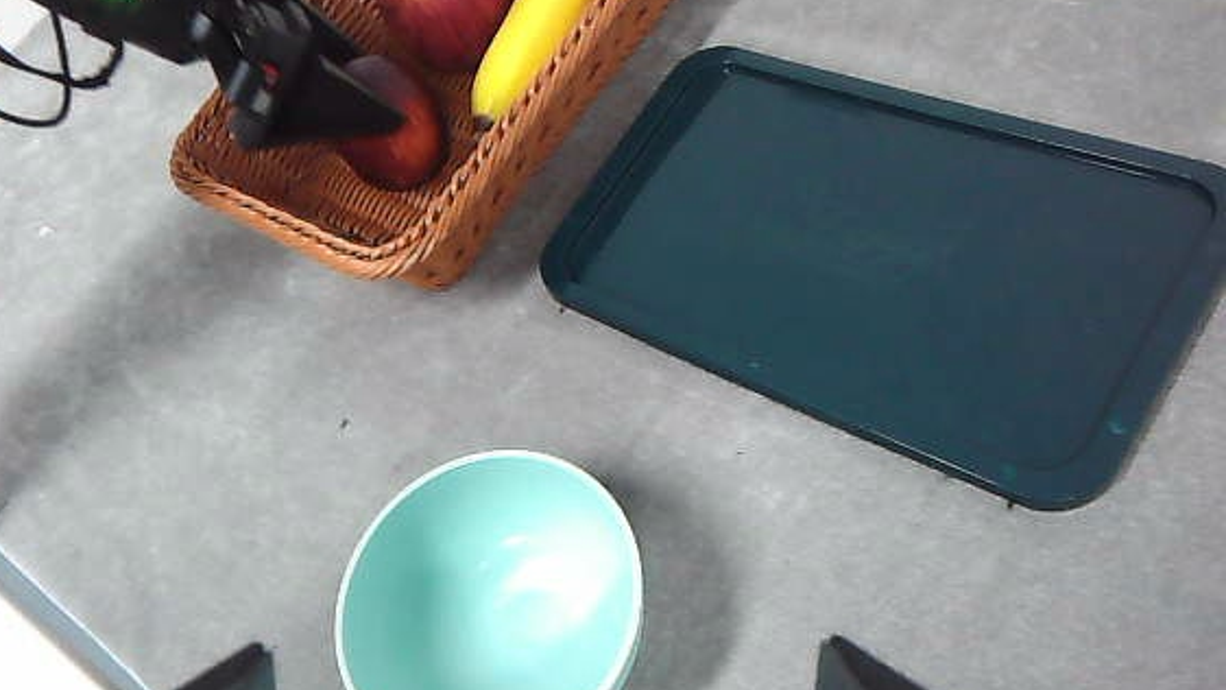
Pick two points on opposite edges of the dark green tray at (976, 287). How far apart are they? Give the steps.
True size ≈ 26.2 cm
Opposite edges: (631, 131), (1176, 360)
Size in pixels = √((1176 - 631)² + (360 - 131)²) = 591 px
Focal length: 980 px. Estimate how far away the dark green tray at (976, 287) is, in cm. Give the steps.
Depth = focal length × true size / size in pixels = 980 × 26.2 / 591 = 43.4 cm
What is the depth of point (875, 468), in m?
0.387
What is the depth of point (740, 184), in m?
0.464
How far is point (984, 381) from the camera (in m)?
0.383
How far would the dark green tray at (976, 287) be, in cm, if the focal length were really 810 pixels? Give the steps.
Depth = focal length × true size / size in pixels = 810 × 26.2 / 591 = 35.9 cm
